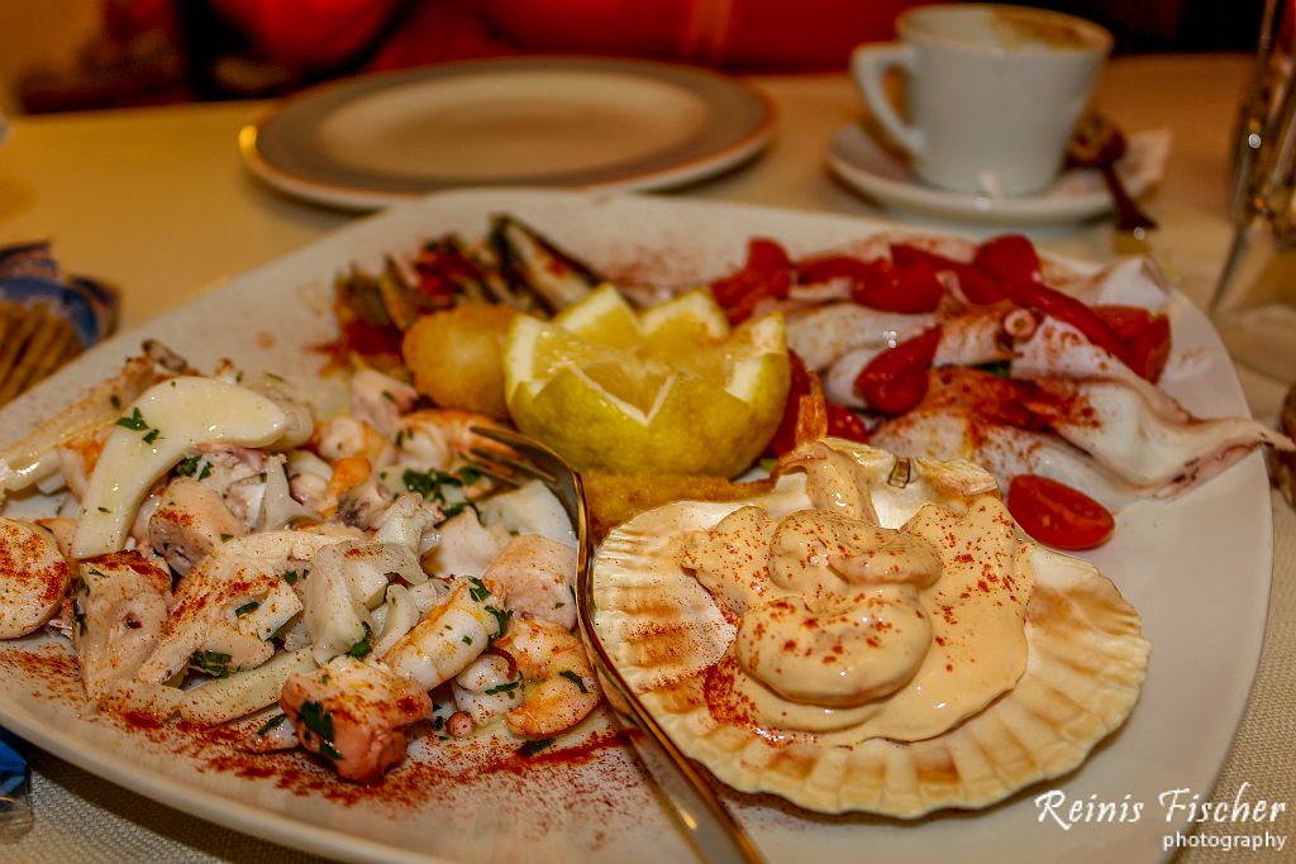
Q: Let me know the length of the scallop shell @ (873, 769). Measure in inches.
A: 4.1
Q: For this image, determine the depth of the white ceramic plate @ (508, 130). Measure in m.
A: 0.626
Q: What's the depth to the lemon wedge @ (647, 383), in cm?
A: 36.3
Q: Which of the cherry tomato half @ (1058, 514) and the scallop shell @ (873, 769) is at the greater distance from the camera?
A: cherry tomato half
